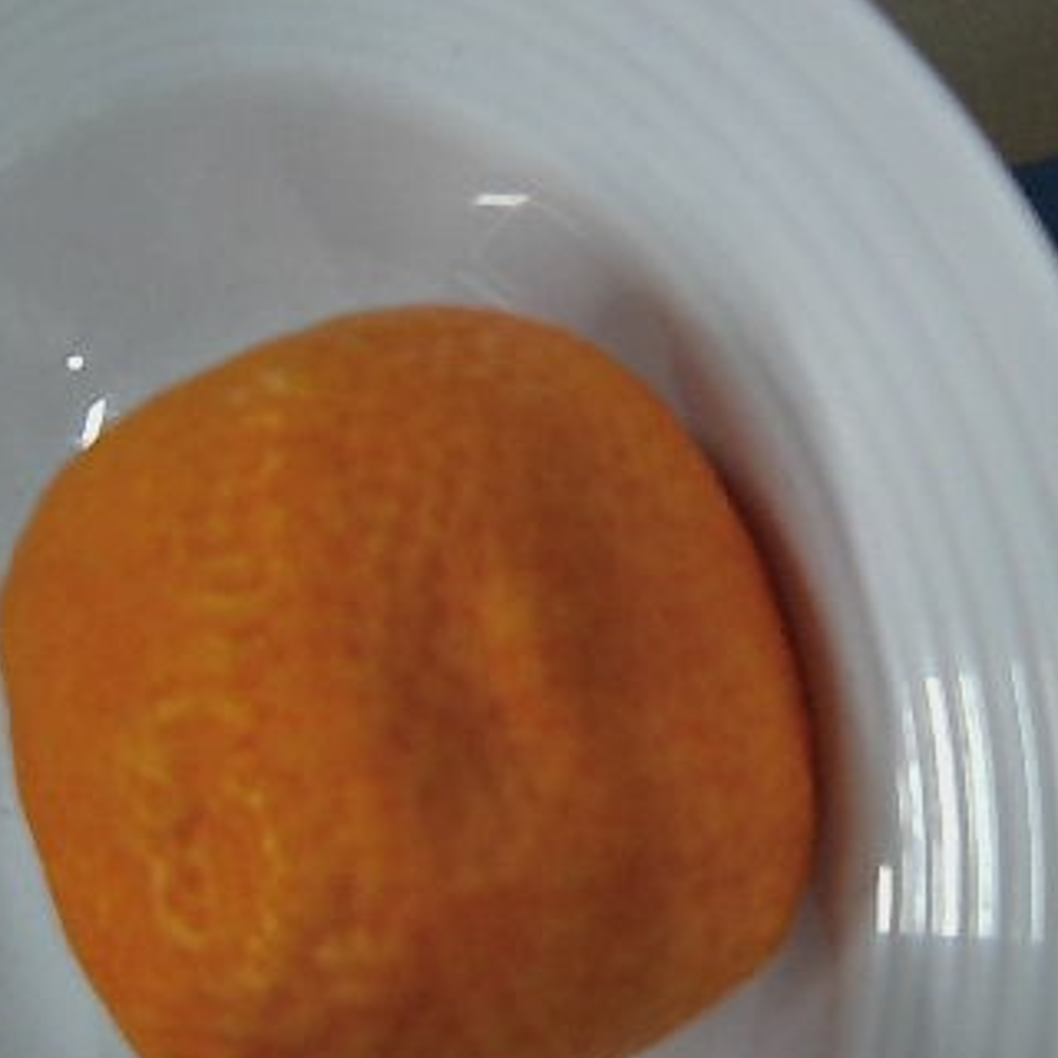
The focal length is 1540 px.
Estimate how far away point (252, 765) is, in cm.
11.1
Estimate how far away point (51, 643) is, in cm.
12.5
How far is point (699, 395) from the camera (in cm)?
14.6
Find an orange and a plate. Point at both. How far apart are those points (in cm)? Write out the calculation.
Orange: pixel (405, 702), depth ≈ 11.2 cm
Plate: pixel (170, 100), depth ≈ 17.8 cm
Difference across the image ≈ 7.4 cm
Depth difference = 17.8 − 11.2 = 6.6 cm
Straight-line distance = √(difference across the image² + depth difference²) = √(7.4² + 6.6²) = 9.9 cm
